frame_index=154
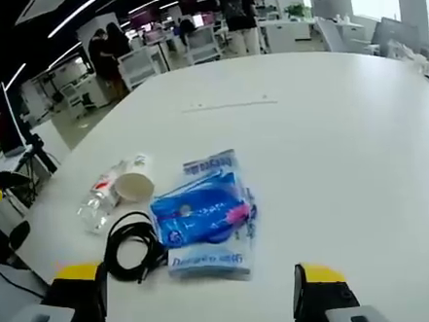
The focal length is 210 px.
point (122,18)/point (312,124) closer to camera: Point (312,124)
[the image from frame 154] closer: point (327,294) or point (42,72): Point (327,294)
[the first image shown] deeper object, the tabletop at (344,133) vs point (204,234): The tabletop at (344,133)
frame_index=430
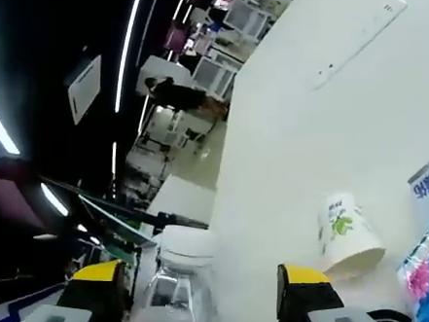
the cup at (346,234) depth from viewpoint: 0.157 m
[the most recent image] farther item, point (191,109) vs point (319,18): Point (191,109)
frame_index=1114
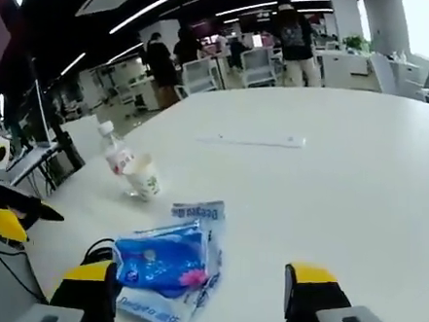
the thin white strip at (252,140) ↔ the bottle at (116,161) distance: 0.346 m
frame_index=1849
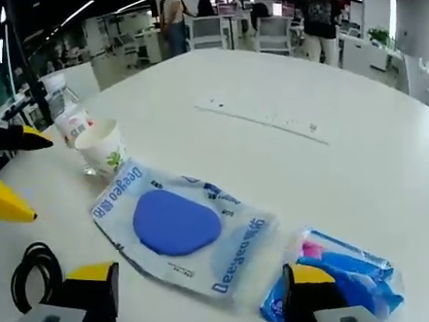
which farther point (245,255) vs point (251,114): Point (251,114)
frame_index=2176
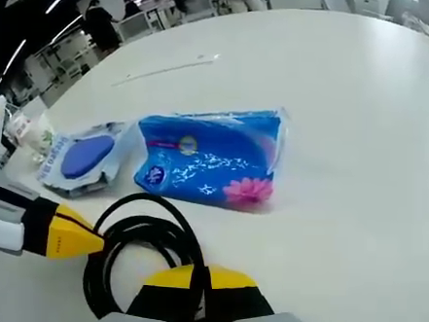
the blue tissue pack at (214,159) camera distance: 0.179 m
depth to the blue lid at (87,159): 0.237 m
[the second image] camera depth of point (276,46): 0.658 m
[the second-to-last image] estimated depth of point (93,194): 0.274 m
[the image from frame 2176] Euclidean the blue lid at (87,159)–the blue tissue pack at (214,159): 0.177 m
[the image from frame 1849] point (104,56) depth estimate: 4.314 m
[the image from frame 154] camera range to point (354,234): 0.218 m
